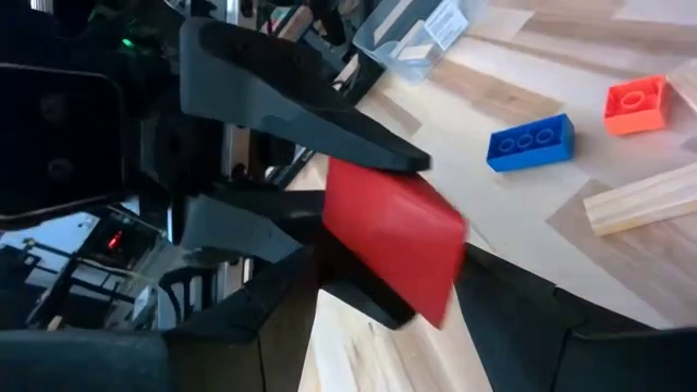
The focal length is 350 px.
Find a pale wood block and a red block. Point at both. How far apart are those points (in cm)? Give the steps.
Pale wood block: at (657, 199), depth ~ 20.9 cm
Red block: at (390, 218), depth ~ 9.7 cm
Difference in the image plane ~ 17.3 cm
Depth difference = 20.9 - 9.7 = 11.2 cm
Total distance = sqrt(difference in the image plane**2 + depth difference**2) = sqrt(17.3**2 + 11.2**2) = 20.6 cm
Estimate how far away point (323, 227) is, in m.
0.120
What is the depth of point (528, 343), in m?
0.068
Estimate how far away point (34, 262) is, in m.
3.527
